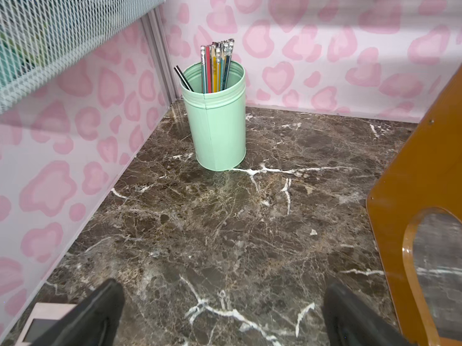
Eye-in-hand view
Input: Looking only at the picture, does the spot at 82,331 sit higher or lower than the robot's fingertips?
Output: The spot at 82,331 is lower in the picture.
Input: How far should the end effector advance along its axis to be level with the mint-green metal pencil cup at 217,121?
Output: The gripper's remaining advance to be level with the mint-green metal pencil cup at 217,121 is 0.256 meters.
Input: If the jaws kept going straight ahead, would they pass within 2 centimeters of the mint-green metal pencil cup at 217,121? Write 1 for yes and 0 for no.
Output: 1
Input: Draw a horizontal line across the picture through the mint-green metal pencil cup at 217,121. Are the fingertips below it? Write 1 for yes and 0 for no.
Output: 1.
